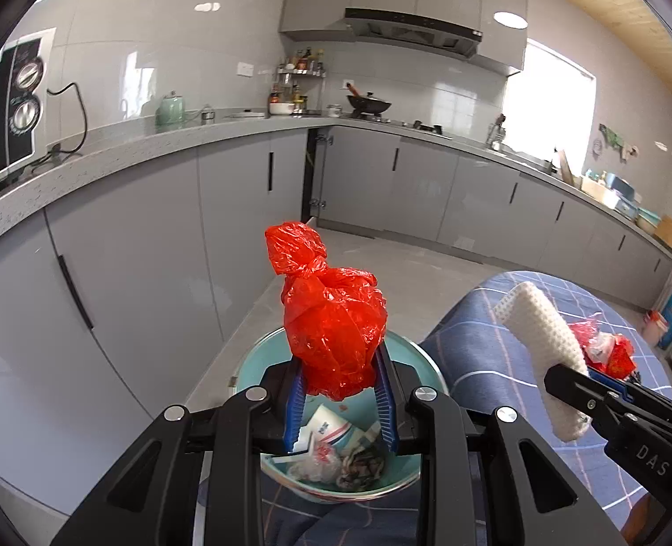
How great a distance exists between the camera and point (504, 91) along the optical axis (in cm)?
151.8

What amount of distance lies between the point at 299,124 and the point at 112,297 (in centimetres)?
95.7

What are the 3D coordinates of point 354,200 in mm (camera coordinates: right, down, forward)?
(121, -484, 1773)

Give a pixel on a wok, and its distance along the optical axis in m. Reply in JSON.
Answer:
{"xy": [369, 102], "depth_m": 1.548}

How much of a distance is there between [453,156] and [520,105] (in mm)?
1032

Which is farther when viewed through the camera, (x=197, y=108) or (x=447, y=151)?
(x=447, y=151)

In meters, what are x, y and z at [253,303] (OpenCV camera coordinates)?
(-0.347, 0.127, 1.110)

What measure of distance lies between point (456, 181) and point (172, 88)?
5.462 ft

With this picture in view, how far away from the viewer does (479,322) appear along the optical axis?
1.078 ft

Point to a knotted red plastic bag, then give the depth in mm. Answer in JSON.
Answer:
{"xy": [332, 312], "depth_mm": 97}

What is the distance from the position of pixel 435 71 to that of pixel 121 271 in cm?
229.4

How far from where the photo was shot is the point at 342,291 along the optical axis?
10.9 cm

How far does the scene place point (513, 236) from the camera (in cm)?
160.9

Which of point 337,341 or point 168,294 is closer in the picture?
point 337,341

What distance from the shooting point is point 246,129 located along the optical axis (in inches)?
26.18

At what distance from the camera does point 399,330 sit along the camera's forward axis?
1201mm

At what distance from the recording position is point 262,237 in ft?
3.429

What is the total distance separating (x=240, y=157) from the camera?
0.719 meters

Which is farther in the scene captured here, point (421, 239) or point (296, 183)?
point (421, 239)

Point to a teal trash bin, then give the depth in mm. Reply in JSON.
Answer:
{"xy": [250, 365], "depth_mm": 269}
